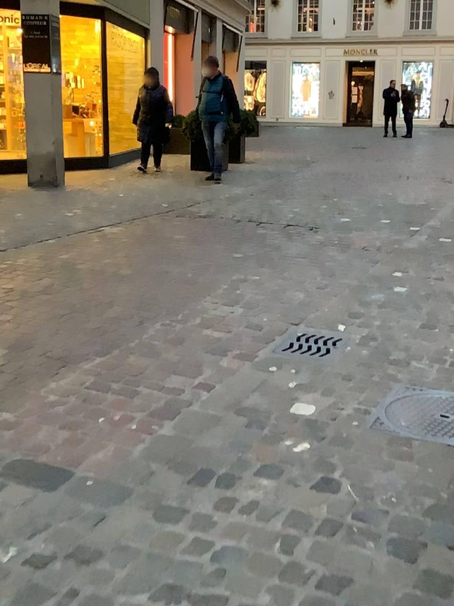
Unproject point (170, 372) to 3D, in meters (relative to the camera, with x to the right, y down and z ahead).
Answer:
(-0.25, 0.31, 3.50)

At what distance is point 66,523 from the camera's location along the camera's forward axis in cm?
233

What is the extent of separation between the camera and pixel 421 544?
85.8 inches

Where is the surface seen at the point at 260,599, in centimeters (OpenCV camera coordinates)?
(8, 73, 196)

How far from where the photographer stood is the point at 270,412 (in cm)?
310

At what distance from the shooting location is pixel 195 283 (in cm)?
495

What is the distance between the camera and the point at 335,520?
231 cm

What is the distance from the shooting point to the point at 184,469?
2638mm

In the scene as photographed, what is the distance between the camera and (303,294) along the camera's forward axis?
4778 mm

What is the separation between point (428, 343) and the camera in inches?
153

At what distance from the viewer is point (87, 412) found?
10.1 feet

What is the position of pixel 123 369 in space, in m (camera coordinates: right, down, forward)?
(-0.47, 0.30, 3.53)
